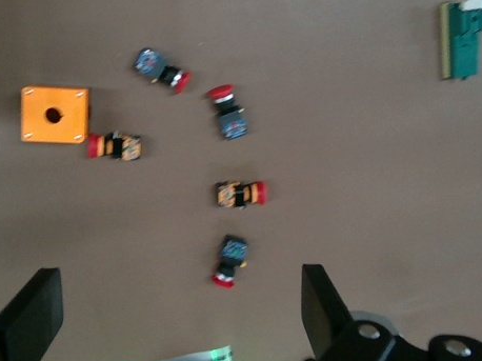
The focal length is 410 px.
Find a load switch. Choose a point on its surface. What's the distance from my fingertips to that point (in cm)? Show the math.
Where the fingertips would meet: pixel (183, 275), depth ≈ 16.4 cm
Load switch: pixel (464, 41), depth ≈ 63.6 cm
Forward = object depth − fingertip depth = 63.6 − 16.4 = 47.2 cm
Right of the fingertips ≈ 41.1 cm
Down from the fingertips ≈ -18.8 cm
Distance = √(forward² + right² + down²) = √(47.2² + 41.1² + (-18.8)²) = 65.3 cm
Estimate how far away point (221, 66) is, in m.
0.620
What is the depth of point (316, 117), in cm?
65.3
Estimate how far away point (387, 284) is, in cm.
72.0
